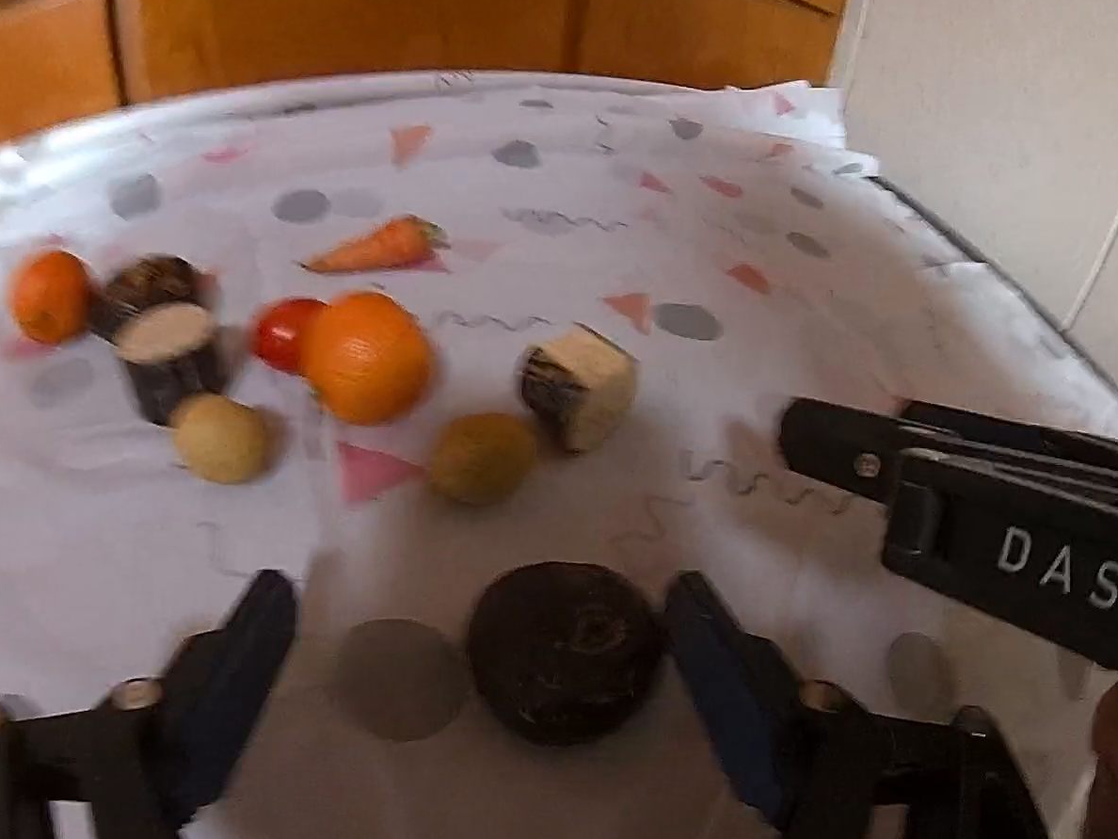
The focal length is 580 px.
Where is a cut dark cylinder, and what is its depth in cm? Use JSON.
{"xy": [171, 355], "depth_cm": 15.7}
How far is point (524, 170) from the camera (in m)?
0.33
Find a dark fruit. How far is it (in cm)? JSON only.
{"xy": [564, 644], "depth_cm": 10.7}
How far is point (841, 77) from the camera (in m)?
0.53
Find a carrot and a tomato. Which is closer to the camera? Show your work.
Carrot: at (407, 240), depth: about 23.9 cm
Tomato: at (281, 326), depth: about 18.1 cm
Comparison: 18.1 < 23.9
Answer: tomato
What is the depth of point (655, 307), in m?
0.24
